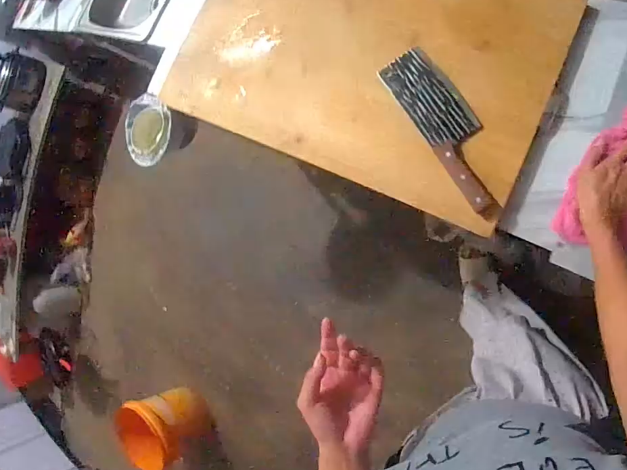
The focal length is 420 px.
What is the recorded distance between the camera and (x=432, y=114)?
59.7 centimetres

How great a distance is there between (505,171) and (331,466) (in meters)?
0.456

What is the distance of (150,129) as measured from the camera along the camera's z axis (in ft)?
3.054

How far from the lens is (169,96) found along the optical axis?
2.893 ft

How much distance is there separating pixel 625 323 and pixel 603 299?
0.056 metres

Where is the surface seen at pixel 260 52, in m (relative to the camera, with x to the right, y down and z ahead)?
(-0.120, -0.345, 0.750)

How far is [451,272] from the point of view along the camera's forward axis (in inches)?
47.60

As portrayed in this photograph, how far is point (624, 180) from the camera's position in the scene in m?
0.453

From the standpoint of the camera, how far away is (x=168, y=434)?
150.1 centimetres

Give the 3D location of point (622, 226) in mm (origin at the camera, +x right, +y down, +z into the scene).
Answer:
(430, -16, 469)

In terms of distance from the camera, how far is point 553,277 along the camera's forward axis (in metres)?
1.013

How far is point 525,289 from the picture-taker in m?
1.063

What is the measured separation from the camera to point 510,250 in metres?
1.112

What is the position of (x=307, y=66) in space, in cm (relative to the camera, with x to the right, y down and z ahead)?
(-2.6, -29.7, 70.7)
